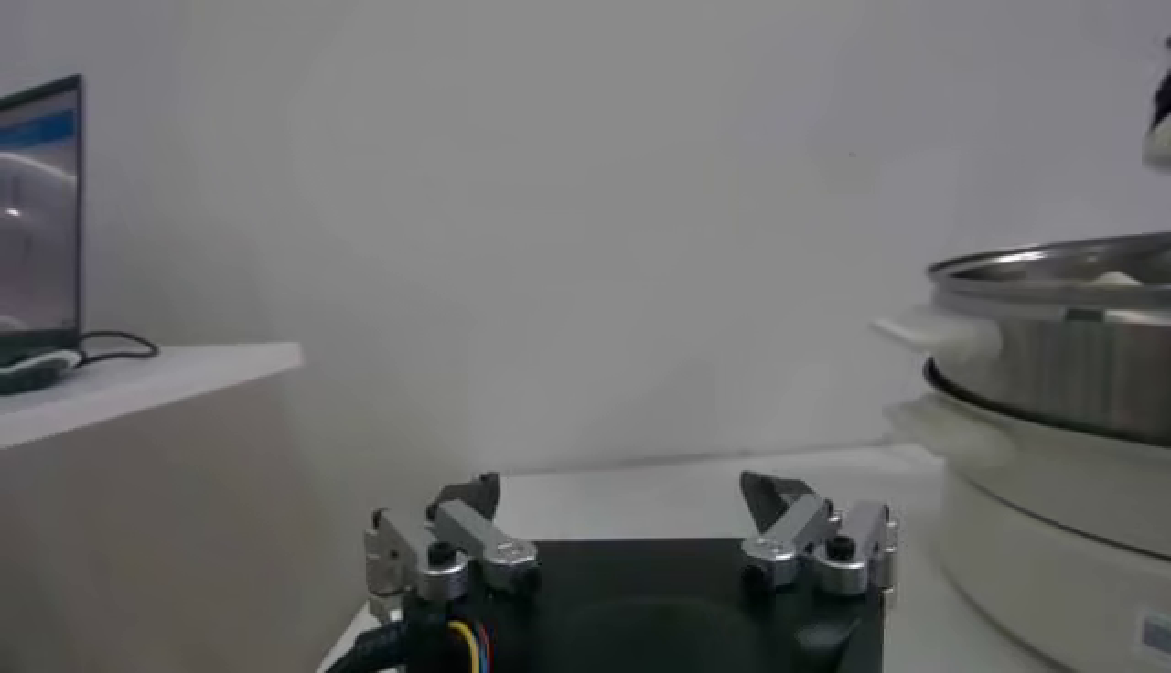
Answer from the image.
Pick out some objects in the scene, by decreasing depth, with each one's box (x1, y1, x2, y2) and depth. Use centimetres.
- laptop: [0, 77, 84, 366], 56.2 cm
- white electric steamer pot: [875, 234, 1171, 673], 30.4 cm

